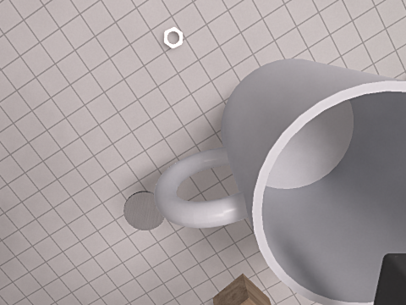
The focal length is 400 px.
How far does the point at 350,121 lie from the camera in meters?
0.230

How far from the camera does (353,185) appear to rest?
21.1 centimetres

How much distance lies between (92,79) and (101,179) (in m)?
0.059

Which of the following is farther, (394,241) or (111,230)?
(111,230)

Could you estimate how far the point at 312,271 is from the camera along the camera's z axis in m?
0.153

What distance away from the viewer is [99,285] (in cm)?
25.8

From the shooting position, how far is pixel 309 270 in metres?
0.153

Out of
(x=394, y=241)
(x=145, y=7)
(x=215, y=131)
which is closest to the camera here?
(x=394, y=241)

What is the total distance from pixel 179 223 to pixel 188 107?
0.093 m

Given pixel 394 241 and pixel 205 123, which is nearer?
pixel 394 241

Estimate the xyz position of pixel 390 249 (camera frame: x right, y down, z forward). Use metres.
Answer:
(0.074, 0.039, 0.161)

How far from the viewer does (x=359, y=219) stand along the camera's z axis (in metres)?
0.187

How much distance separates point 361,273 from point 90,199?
156 millimetres

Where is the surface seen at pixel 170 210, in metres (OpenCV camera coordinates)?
(-0.012, 0.022, 0.152)

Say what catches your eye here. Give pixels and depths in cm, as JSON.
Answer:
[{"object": "nut", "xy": [166, 37], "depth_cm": 21.1}, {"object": "coin", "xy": [142, 211], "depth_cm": 24.2}, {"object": "mug", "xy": [333, 175], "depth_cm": 23.3}]

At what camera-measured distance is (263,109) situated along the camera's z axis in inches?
6.01

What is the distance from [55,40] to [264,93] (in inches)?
4.74

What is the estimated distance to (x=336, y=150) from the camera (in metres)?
0.235
